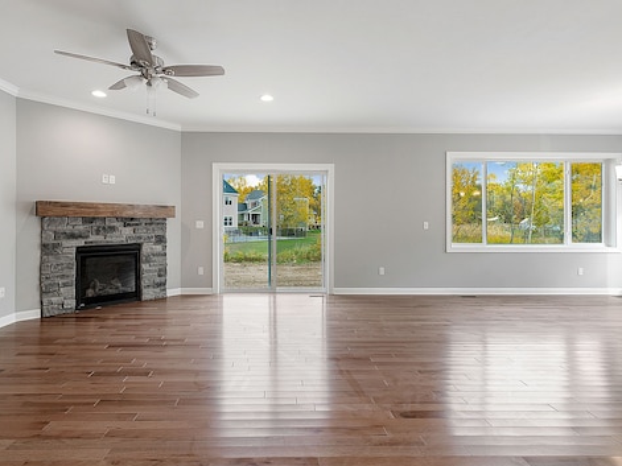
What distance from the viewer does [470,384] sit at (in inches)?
118

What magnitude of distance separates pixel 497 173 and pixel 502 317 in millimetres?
2825

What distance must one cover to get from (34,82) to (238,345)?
3.80 meters

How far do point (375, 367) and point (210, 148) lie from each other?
14.7ft

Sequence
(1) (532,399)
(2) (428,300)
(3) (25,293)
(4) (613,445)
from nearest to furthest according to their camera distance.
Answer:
(4) (613,445) < (1) (532,399) < (3) (25,293) < (2) (428,300)

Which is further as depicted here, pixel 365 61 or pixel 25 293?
pixel 25 293

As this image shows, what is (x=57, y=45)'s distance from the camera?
325 centimetres

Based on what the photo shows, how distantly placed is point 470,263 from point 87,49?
20.3 ft

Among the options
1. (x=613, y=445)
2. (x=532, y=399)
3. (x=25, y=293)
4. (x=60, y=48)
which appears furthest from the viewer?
(x=25, y=293)

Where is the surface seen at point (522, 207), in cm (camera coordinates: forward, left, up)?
(692, -362, 45)

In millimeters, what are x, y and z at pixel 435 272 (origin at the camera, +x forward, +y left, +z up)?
(6661, -2055, -650)

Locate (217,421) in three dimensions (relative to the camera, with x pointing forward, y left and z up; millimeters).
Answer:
(2353, 579, -1145)

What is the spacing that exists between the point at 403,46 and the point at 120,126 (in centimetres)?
416

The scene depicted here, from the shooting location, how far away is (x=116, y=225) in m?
5.40

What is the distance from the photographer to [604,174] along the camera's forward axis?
696cm

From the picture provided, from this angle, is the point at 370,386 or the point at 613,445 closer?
the point at 613,445

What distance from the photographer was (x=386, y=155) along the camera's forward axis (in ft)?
21.5

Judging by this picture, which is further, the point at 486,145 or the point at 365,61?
the point at 486,145

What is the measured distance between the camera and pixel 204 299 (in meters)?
5.94

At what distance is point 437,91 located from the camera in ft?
15.5

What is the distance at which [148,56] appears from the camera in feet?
9.73

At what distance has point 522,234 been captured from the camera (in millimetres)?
6922

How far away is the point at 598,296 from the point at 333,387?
19.3ft
